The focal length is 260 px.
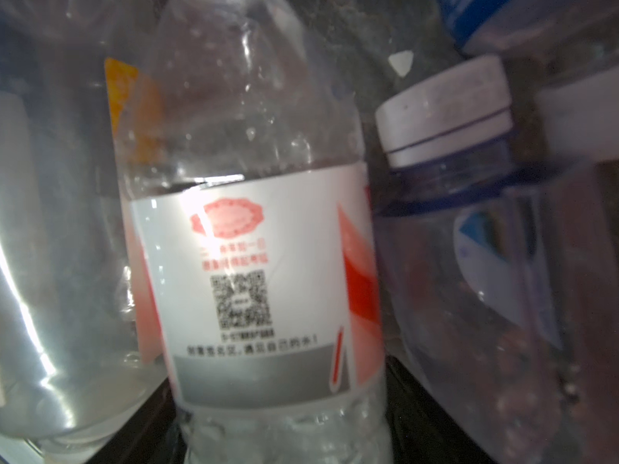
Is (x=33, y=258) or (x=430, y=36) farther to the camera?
(x=430, y=36)

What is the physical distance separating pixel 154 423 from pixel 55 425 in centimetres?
3.0

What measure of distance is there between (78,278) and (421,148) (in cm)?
10.1

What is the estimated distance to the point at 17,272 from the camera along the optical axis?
0.059 meters

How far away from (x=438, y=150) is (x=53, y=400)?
121 millimetres

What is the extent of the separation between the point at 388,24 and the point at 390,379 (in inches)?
4.54

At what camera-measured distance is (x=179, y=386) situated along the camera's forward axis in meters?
0.058

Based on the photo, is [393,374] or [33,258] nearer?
[33,258]

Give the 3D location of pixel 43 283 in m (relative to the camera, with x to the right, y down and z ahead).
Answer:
(-0.069, 0.012, 0.062)

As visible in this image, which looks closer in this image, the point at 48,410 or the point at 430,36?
the point at 48,410

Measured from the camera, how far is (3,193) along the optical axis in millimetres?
57

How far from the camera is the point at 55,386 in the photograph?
0.212ft

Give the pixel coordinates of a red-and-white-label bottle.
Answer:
(260,281)

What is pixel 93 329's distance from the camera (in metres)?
0.068

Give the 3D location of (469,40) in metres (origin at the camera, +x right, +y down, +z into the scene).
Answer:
(0.046, -0.053, 0.080)

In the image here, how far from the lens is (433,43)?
10.0cm

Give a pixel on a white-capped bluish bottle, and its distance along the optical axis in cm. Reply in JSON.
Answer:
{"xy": [445, 116], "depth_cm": 7.1}

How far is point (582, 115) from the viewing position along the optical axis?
7.5 cm

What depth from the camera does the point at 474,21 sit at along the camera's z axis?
0.240 feet
